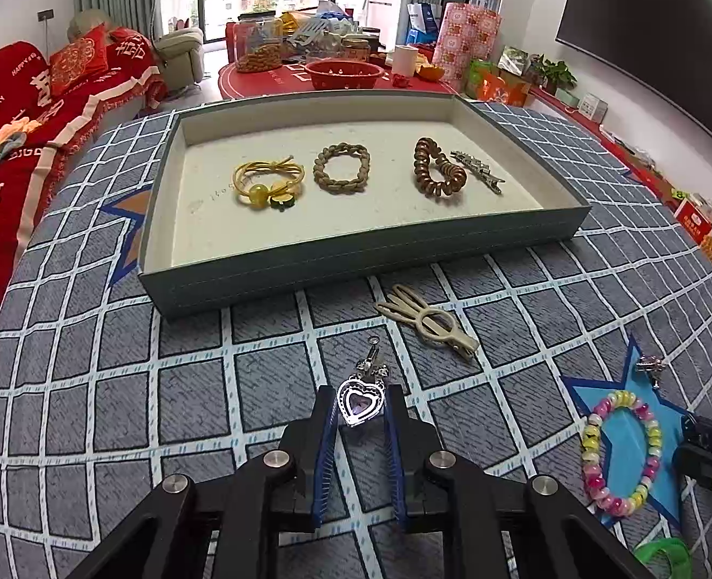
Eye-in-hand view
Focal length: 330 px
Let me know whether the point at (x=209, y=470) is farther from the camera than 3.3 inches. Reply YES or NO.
YES
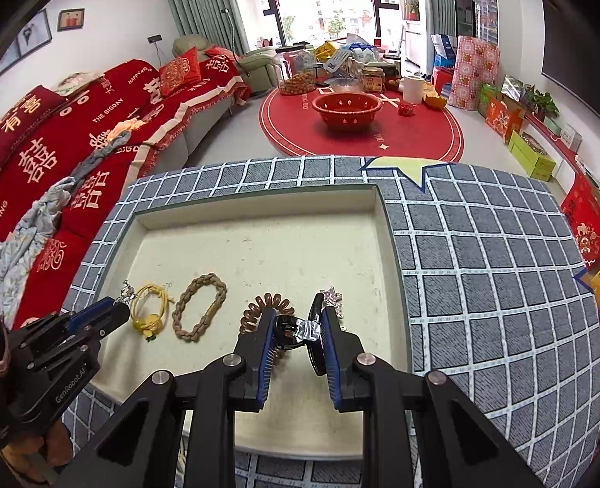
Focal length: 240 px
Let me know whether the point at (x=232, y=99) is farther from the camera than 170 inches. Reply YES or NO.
NO
